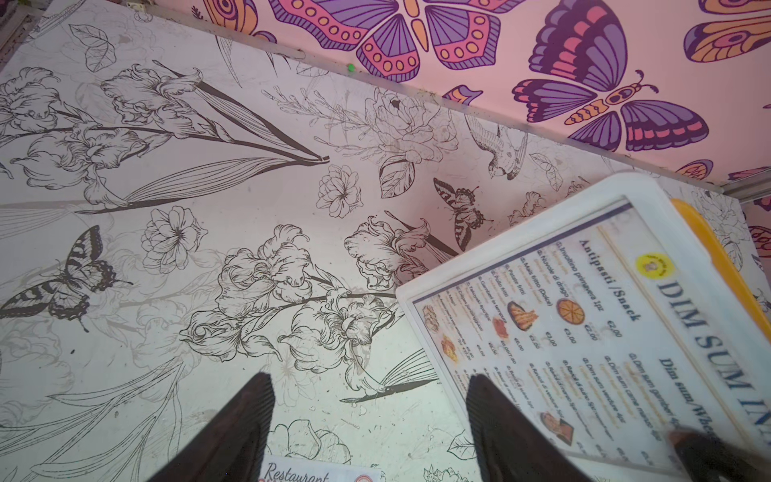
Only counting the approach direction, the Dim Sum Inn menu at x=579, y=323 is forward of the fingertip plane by 64 mm.
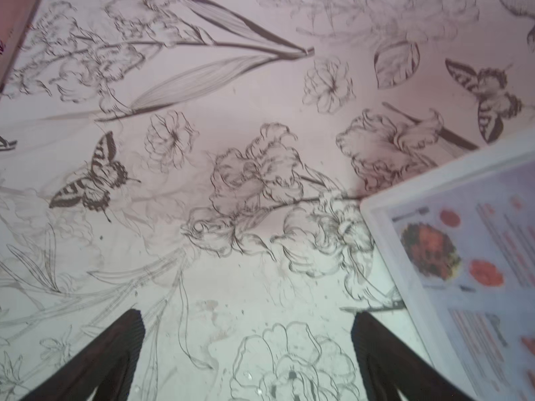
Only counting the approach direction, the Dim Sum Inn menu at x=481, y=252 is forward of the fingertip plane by 43 mm.
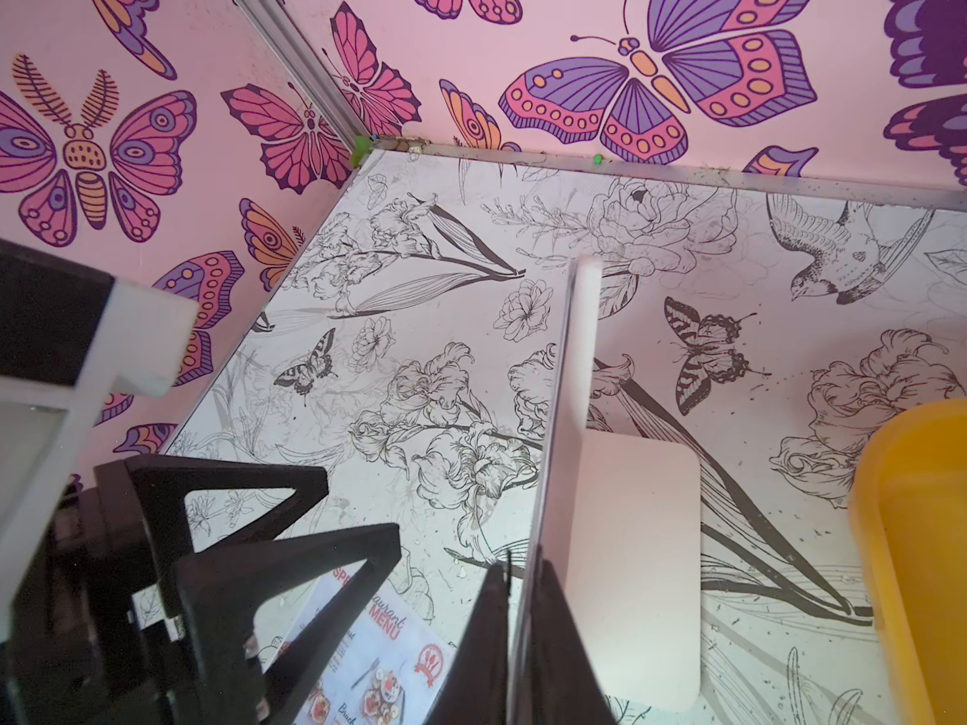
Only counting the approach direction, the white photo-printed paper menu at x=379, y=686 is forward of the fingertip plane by 105 mm.
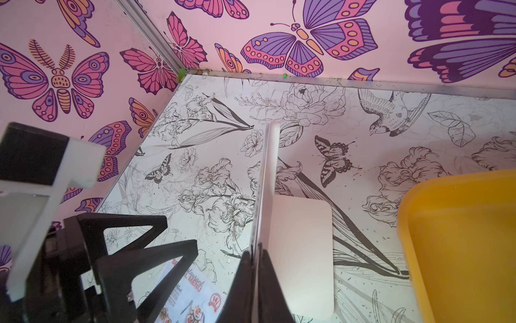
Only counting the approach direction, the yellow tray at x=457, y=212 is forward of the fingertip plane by 119 mm.
